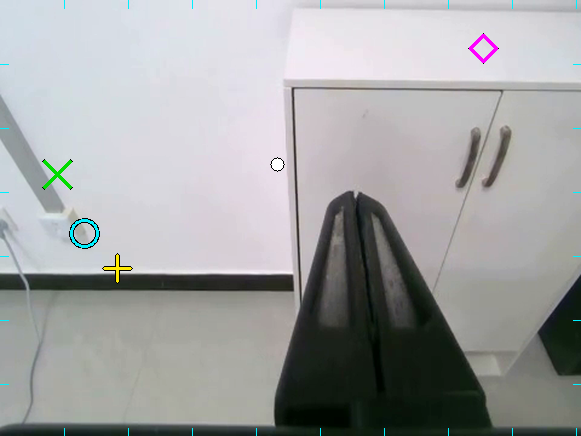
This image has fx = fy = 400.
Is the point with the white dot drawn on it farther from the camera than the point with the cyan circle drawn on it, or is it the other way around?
The point with the cyan circle drawn on it.
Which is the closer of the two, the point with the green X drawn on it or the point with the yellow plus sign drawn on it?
The point with the green X drawn on it.
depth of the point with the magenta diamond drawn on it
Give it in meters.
0.499 meters.
